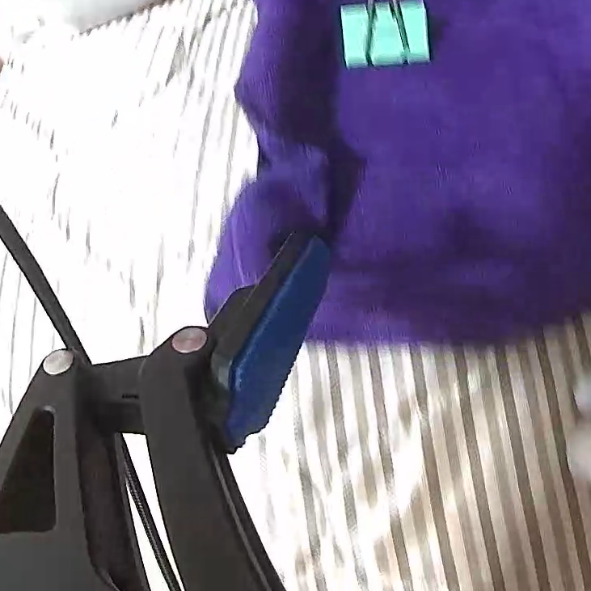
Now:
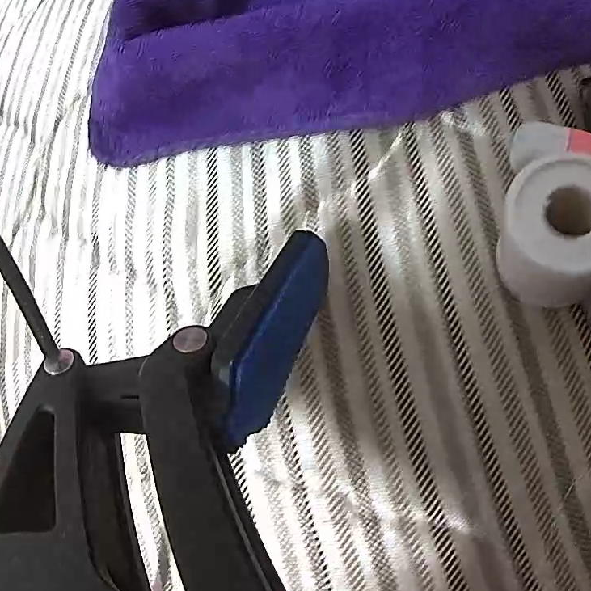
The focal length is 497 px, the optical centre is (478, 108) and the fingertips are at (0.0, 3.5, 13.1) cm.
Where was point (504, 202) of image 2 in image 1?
[575, 429]
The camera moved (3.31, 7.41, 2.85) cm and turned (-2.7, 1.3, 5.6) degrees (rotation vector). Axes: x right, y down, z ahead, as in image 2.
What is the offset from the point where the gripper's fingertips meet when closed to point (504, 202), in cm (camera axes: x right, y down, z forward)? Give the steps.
Match in image 1: (575, 429)
Lens distortion: too large to triangulate
Estimated depth ≈ 13.3 cm
Right of the camera = (x - centre x) * depth / focal length = (504 - 478) * 13.3 / 497 = 0.7 cm
Down from the camera = (y - centre y) * depth / focal length = (202 - 108) * 13.3 / 497 = 2.5 cm
From the fingertips = (right, down, depth) - fingertips = (0.7, 2.5, 13.3) - (0.0, 3.5, 13.1) = (0.7, -1.0, 0.2) cm
Between the fingers? yes
